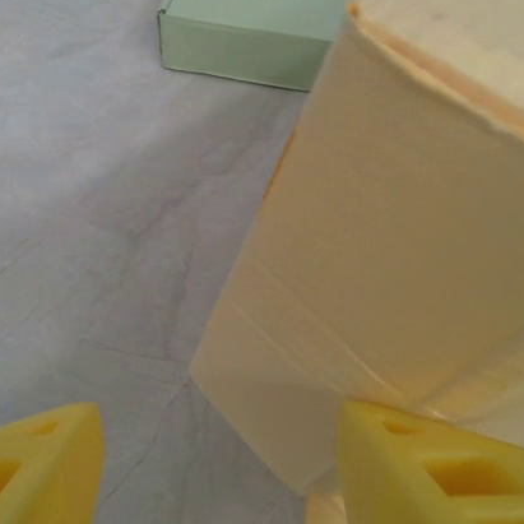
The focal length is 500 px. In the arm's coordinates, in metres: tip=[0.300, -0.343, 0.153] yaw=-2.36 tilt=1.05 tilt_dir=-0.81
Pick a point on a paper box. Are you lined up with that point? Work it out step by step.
Paper box: pixel (432, 267)
Spot straight below the gripper: (209, 511)
Gap right in the image ≈ 0.028 m
Gap up in the image ≈ 0.012 m
Image right, in the arm's axes = (cos(yaw), sin(yaw)) = (cos(-2.36), sin(-2.36)) = (-0.710, -0.704)
Image up, in the arm's axes = (-sin(yaw), cos(yaw)) = (0.704, -0.710)
Move = gap right · image right + gap up · image up = 0.028 · (-0.710, -0.704) + 0.012 · (0.704, -0.710) = (-0.011, -0.028) m
Goal = tip + move = (0.300, -0.343) + (-0.011, -0.028) = (0.289, -0.371) m
Distance to move = √((-0.011)² + (-0.028)²) = 0.030 m
Lined up (within 0.02 m)? 0.030 ≥ 0.02, so no
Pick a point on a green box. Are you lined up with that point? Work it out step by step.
Green box: pixel (251, 12)
Spot straight below the gripper: (209, 511)
Gap right in the image ≈ 0.027 m
Gap up in the image ≈ 0.268 m
Image right, in the arm's axes = (cos(yaw), sin(yaw)) = (cos(-2.36), sin(-2.36)) = (-0.710, -0.704)
Image up, in the arm's axes = (-sin(yaw), cos(yaw)) = (0.704, -0.710)
Move = gap right · image right + gap up · image up = 0.027 · (-0.710, -0.704) + 0.268 · (0.704, -0.710) = (0.170, -0.209) m
Goal = tip + move = (0.300, -0.343) + (0.170, -0.209) = (0.470, -0.552) m
Distance to move = √(0.170² + (-0.209)²) = 0.269 m
Lined up (within 0.02 m)? 0.269 ≥ 0.02, so no
